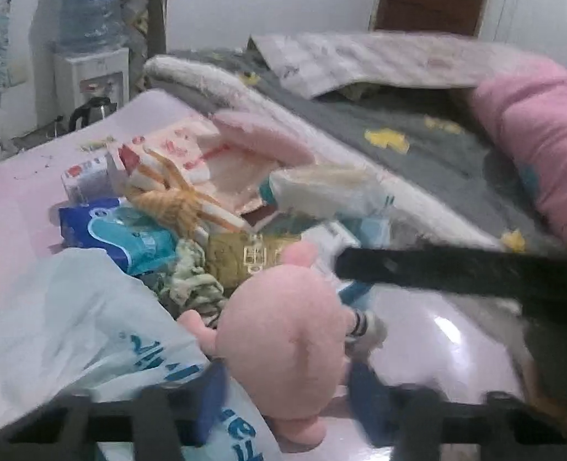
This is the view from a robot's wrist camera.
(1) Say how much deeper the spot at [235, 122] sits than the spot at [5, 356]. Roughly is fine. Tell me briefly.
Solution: 25cm more distance.
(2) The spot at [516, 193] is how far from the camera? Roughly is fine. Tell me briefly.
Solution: Estimated at 51cm.
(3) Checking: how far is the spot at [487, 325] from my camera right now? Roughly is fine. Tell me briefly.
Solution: Maybe 34cm.
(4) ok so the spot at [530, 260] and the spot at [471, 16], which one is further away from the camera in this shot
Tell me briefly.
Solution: The spot at [471, 16], I'd say.
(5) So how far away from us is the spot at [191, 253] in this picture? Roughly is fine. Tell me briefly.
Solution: The spot at [191, 253] sits about 29cm away.
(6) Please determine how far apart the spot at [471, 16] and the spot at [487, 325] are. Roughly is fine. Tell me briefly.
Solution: About 246cm, straight-line.
